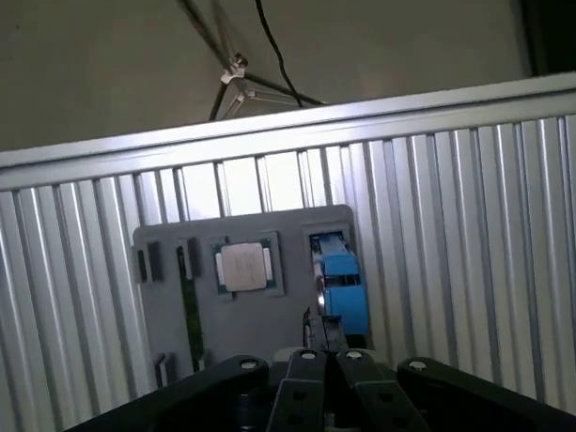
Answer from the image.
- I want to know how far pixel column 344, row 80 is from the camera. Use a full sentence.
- In this image, the depth of pixel column 344, row 80 is roughly 1111 mm.
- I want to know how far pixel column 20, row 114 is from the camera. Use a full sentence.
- In this image, the depth of pixel column 20, row 114 is roughly 1178 mm.
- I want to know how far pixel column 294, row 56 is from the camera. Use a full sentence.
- In this image, the depth of pixel column 294, row 56 is roughly 1114 mm.
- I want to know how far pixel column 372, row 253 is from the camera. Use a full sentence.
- In this image, the depth of pixel column 372, row 253 is roughly 346 mm.
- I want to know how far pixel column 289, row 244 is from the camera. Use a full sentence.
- In this image, the depth of pixel column 289, row 244 is roughly 341 mm.
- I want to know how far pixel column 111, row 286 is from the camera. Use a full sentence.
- In this image, the depth of pixel column 111, row 286 is roughly 358 mm.
